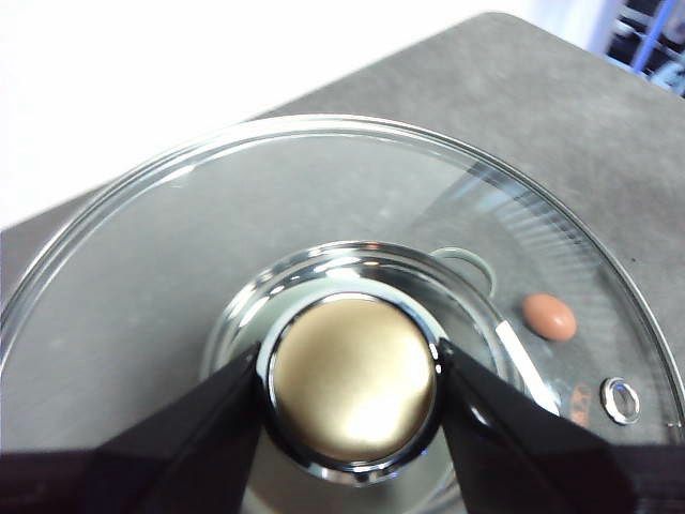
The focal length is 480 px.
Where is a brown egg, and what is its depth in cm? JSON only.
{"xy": [548, 315], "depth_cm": 51.0}
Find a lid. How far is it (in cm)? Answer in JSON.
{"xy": [110, 320], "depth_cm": 50.3}
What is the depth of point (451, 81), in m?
0.833
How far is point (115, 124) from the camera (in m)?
0.619
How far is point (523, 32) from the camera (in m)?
0.930
